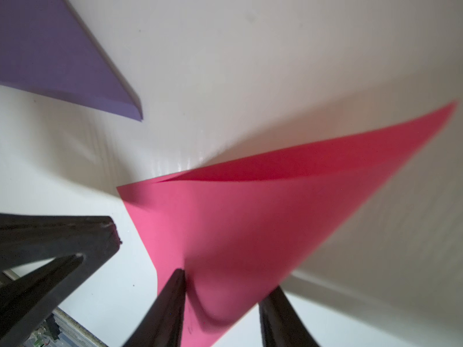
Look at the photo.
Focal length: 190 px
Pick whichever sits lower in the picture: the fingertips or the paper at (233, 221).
the fingertips
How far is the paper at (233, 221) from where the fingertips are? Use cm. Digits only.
3.6
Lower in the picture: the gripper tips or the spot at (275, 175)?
the gripper tips
